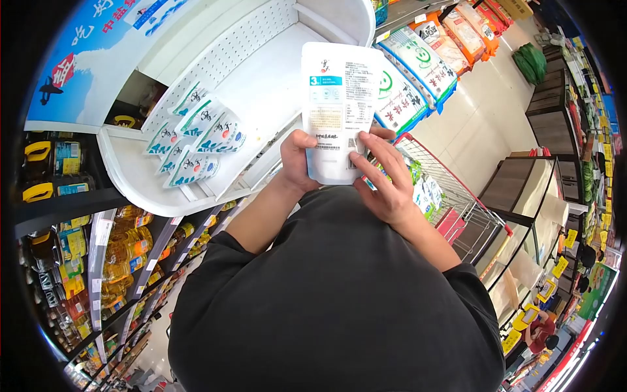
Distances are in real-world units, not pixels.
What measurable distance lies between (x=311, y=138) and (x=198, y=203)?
1.175 feet

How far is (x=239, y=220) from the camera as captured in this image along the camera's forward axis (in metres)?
0.348

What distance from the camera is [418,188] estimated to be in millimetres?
1008

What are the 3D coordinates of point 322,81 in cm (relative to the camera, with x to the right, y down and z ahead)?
(0.2, -15.5, 23.1)

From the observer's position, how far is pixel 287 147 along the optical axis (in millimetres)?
273

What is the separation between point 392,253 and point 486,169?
221.3 cm

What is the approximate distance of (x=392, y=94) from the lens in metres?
0.913

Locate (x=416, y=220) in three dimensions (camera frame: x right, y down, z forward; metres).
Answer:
(0.176, 0.039, 0.340)

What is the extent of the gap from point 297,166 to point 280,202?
0.256 ft

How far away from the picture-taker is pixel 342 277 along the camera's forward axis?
0.240m

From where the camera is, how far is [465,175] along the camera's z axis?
5.247 feet

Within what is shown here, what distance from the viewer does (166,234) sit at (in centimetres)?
60.7

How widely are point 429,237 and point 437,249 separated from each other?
1.37 inches

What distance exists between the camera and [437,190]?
105.5cm

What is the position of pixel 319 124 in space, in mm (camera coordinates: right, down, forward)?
(-2, -100, 254)

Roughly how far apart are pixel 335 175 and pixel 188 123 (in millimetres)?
347

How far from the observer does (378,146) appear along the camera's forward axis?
0.838 feet

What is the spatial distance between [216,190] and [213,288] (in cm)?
39.0
